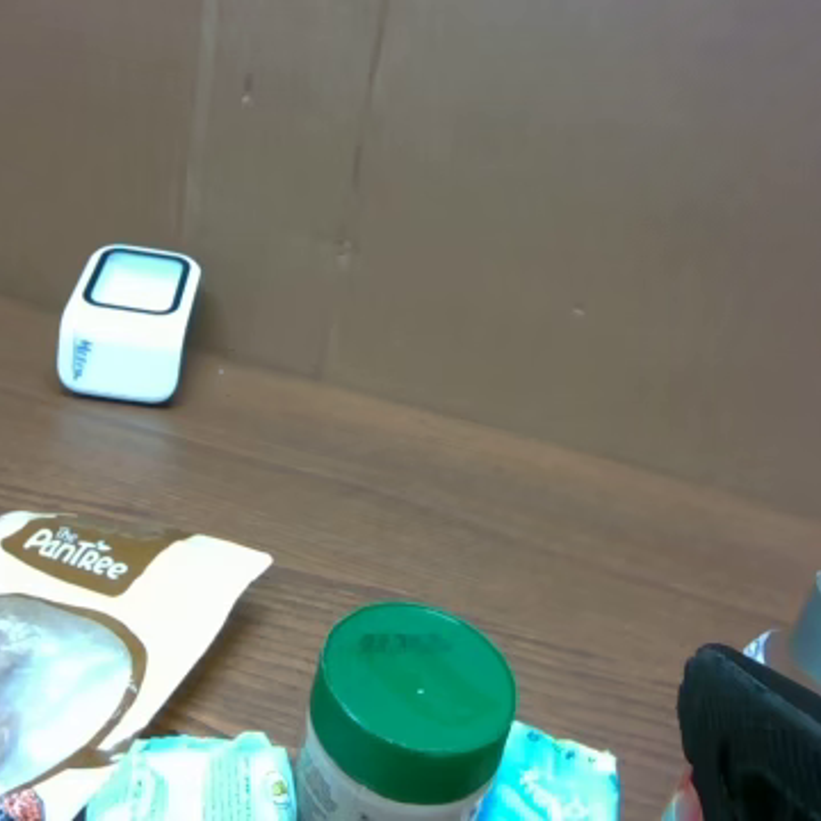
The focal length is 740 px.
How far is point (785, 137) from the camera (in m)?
0.490
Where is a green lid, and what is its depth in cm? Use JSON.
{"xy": [411, 714], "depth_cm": 22.4}
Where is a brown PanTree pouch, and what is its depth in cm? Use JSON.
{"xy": [67, 607], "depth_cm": 31.0}
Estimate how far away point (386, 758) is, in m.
0.217
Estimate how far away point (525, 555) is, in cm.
45.8
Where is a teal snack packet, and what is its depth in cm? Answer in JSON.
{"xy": [557, 785], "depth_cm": 27.6}
